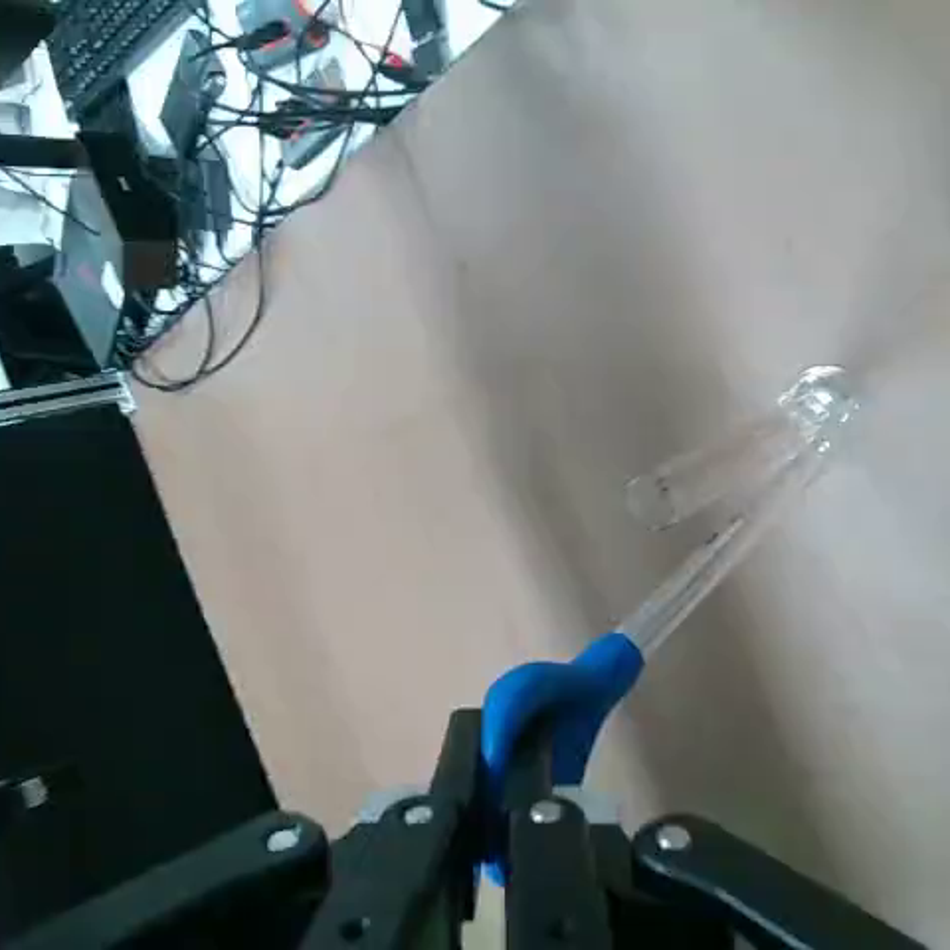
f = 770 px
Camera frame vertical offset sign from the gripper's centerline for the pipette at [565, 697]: up
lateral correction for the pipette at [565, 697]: 1.2 cm right
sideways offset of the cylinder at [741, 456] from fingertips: 12.2 cm right
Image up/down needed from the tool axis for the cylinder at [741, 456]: up
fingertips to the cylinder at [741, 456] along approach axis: 30.2 cm
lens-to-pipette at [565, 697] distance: 15.5 cm
